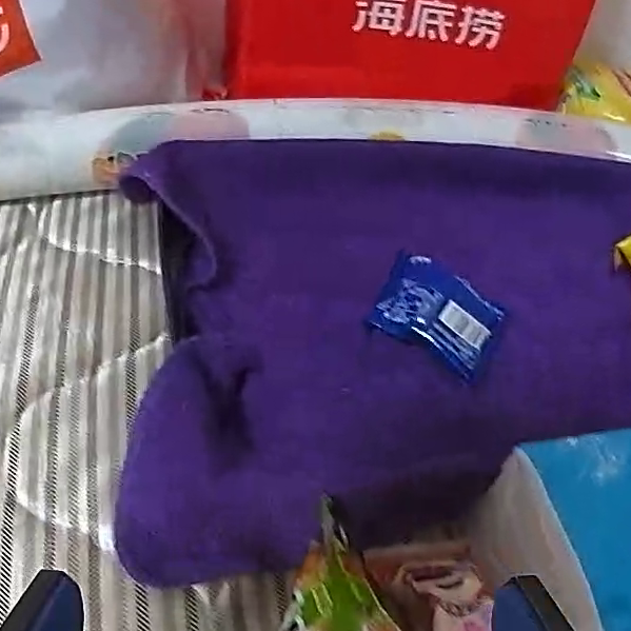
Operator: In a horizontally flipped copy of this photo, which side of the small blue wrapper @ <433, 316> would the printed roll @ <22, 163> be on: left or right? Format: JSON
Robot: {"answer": "right"}
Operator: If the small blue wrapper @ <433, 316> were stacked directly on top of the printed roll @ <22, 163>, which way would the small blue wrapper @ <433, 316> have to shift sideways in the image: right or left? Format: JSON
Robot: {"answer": "left"}
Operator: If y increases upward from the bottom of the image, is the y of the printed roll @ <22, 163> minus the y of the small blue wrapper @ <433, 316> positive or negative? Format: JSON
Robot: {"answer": "positive"}
